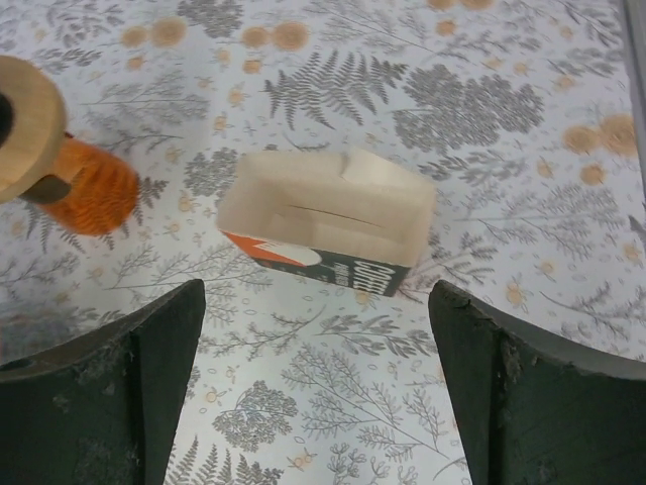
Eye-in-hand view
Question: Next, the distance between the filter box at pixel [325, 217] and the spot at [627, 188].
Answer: About 29.4 centimetres.

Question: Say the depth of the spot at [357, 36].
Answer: About 44.3 centimetres.

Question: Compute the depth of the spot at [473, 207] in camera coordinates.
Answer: About 38.5 centimetres.

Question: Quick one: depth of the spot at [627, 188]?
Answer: About 37.9 centimetres.

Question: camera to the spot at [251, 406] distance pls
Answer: About 35.3 centimetres.

